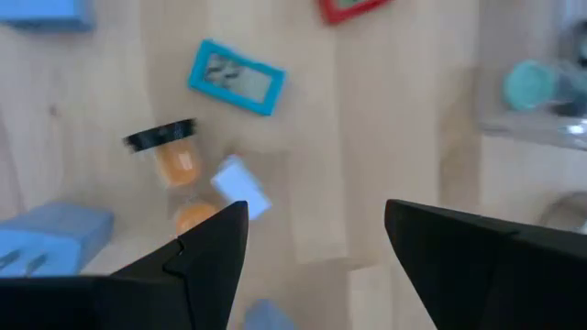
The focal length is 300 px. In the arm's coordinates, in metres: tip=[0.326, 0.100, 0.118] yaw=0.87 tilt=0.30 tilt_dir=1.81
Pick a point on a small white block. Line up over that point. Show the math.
Small white block: pixel (240, 186)
Going straight down, the gripper lands at: (275, 167)
Gap right in the image ≈ -0.029 m
Gap up in the image ≈ -0.002 m
Image right, in the arm's axes = (cos(yaw), sin(yaw)) = (cos(0.87), sin(0.87)) = (0.645, 0.764)
Image up, in the arm's axes = (-sin(yaw), cos(yaw)) = (-0.764, 0.645)
Move = gap right · image right + gap up · image up = -0.029 · (0.645, 0.764) + (-0.002) · (-0.764, 0.645) = (-0.017, -0.023) m
New position = tip + move = (0.326, 0.100) + (-0.017, -0.023) = (0.309, 0.077) m
Length of the move = √((-0.017)² + (-0.023)²) = 0.029 m
Lined up before moving (within 0.02 m)? 0.029 ≥ 0.02, so no
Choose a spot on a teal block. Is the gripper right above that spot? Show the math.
Teal block: pixel (237, 77)
Going straight down, the gripper lands at: (275, 167)
Gap right in the image ≈ -0.030 m
Gap up in the image ≈ 0.068 m
Image right, in the arm's axes = (cos(yaw), sin(yaw)) = (cos(0.87), sin(0.87)) = (0.645, 0.764)
Image up, in the arm's axes = (-sin(yaw), cos(yaw)) = (-0.764, 0.645)
Move = gap right · image right + gap up · image up = -0.030 · (0.645, 0.764) + 0.068 · (-0.764, 0.645) = (-0.071, 0.021) m
New position = tip + move = (0.326, 0.100) + (-0.071, 0.021) = (0.255, 0.121) m
Length of the move = √((-0.071)² + 0.021²) = 0.074 m
Lined up (within 0.02 m)? 0.074 ≥ 0.02, so no
